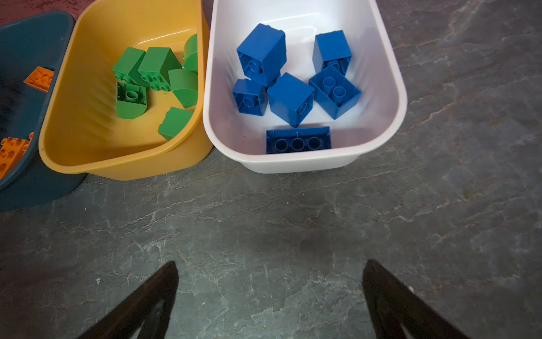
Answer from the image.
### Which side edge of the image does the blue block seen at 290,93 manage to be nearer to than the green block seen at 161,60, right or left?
right

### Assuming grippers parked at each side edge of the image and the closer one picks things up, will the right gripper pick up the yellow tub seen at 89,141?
no

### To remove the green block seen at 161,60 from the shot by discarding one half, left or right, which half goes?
left

